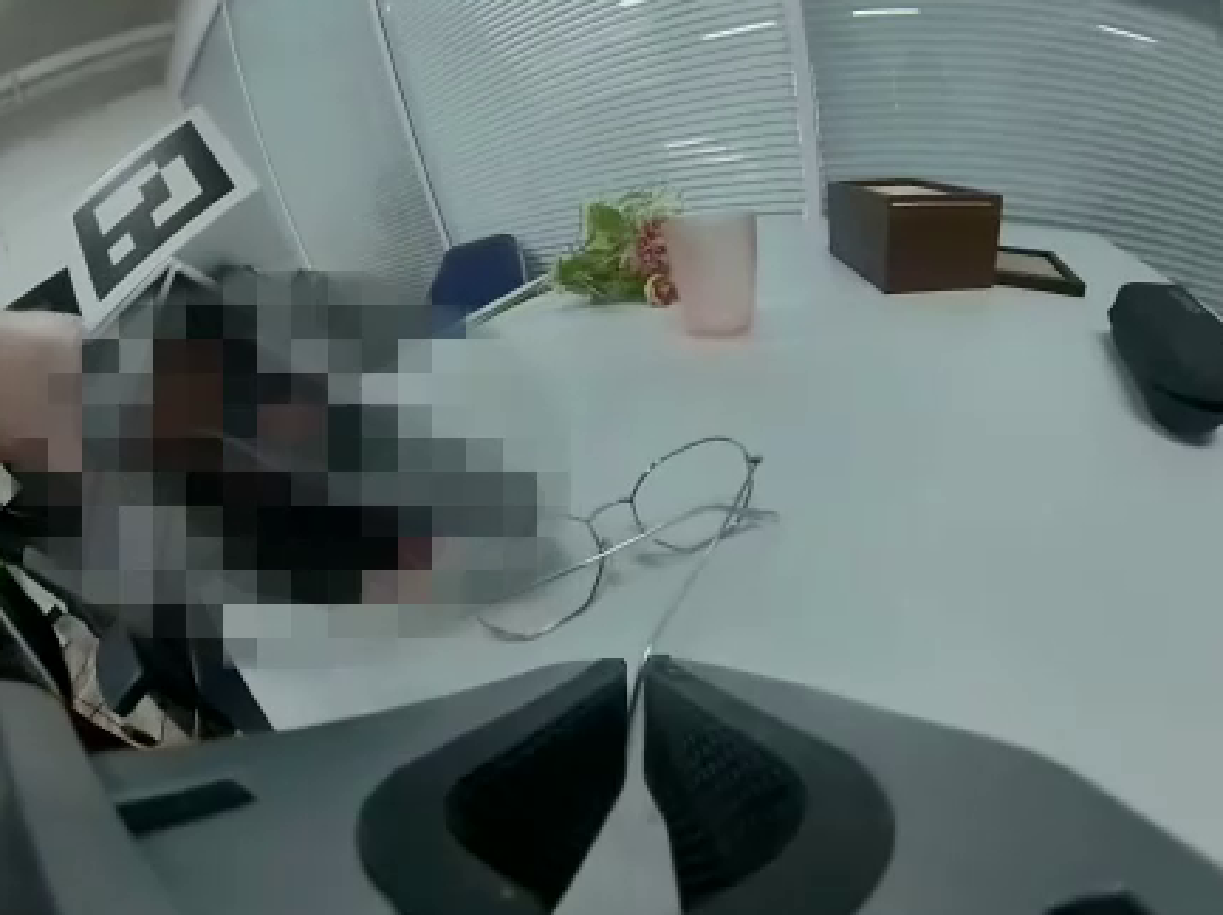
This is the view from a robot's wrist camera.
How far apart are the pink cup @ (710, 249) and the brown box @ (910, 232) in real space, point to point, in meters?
0.213
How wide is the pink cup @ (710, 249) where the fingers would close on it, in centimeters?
6.8
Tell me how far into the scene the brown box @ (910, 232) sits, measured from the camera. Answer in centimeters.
33.8
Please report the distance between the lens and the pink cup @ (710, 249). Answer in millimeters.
304
